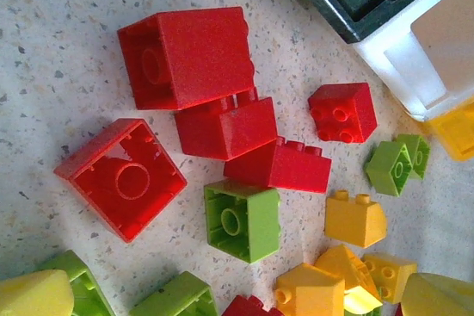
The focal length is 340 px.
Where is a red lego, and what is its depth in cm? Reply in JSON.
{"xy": [123, 172], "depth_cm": 11.8}
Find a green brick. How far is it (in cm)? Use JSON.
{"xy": [243, 228], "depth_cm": 15.3}
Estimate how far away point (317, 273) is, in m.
0.214
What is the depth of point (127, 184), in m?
0.119
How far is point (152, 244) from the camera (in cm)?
15.0
